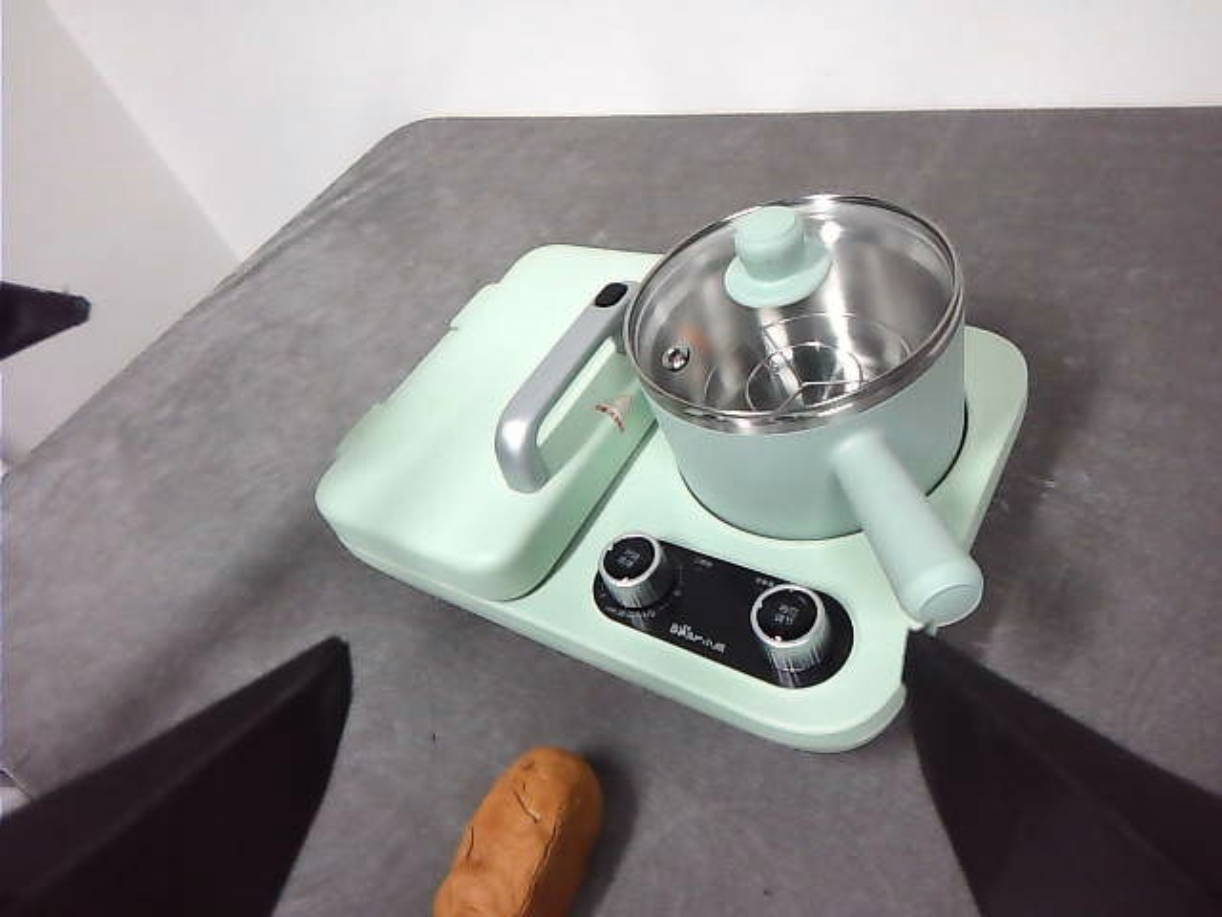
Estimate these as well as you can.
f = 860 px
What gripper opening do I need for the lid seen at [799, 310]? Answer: 3.9 inches
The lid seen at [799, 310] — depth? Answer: 16.3 inches
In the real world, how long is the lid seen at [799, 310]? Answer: 5.9 inches
